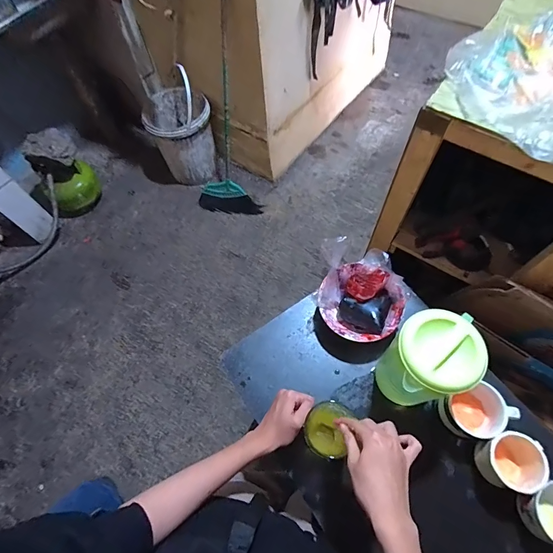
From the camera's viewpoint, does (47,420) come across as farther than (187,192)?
No

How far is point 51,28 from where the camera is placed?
4.807ft

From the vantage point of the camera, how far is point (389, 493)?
1.207 feet

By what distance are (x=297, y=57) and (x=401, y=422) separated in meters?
1.456

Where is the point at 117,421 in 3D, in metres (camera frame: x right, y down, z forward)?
(-0.586, 0.535, 1.265)

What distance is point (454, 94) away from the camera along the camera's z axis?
0.516m

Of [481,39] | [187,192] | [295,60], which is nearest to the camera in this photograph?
[481,39]

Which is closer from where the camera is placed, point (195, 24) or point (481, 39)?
point (481, 39)

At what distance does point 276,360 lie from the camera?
65.0cm

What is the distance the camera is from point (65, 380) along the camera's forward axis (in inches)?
52.54

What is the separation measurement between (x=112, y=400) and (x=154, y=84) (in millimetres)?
1525

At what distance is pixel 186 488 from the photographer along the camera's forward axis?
41.7cm

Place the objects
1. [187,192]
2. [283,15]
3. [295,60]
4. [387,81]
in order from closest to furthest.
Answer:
1. [283,15]
2. [295,60]
3. [187,192]
4. [387,81]

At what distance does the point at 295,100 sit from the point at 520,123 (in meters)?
1.316

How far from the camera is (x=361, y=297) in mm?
621

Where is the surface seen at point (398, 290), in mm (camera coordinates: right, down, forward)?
(221, 26, 620)

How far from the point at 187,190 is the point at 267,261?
61.4cm

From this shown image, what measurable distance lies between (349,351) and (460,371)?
9.71 inches

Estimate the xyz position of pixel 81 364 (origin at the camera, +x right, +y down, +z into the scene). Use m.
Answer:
(-0.770, 0.345, 1.355)

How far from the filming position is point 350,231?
159.3 cm

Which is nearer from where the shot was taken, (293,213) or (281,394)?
(281,394)

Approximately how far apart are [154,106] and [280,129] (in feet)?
2.003

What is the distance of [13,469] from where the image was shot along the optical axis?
3.929 ft
